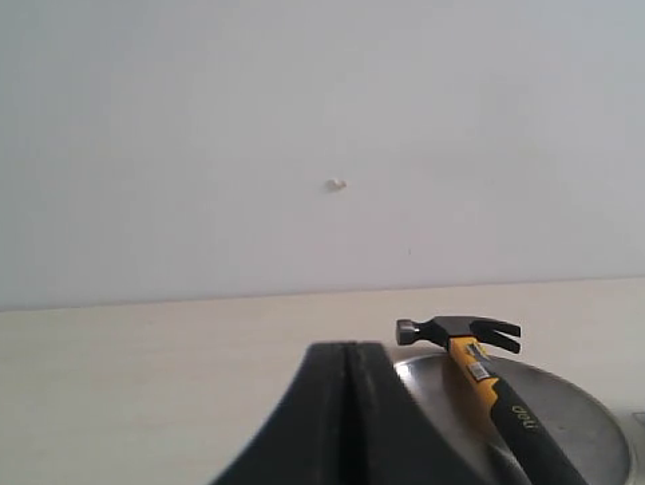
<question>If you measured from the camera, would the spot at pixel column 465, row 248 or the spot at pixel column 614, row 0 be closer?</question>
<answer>The spot at pixel column 614, row 0.</answer>
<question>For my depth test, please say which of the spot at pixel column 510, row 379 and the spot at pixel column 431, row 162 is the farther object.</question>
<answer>The spot at pixel column 431, row 162.</answer>
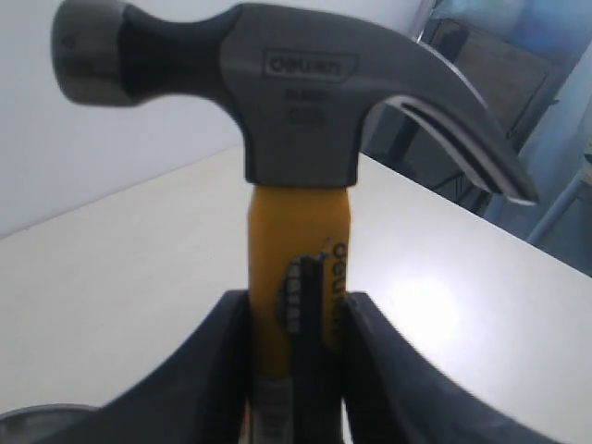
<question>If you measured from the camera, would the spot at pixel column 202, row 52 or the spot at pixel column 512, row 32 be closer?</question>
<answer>The spot at pixel column 202, row 52.</answer>
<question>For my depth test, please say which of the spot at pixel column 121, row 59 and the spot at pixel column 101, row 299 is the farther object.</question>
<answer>The spot at pixel column 101, row 299.</answer>
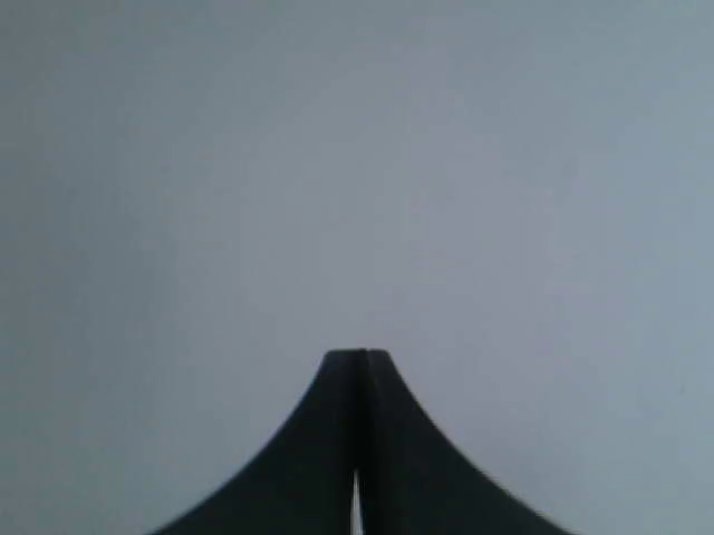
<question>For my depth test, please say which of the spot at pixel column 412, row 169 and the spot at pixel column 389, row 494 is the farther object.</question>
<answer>The spot at pixel column 412, row 169.</answer>
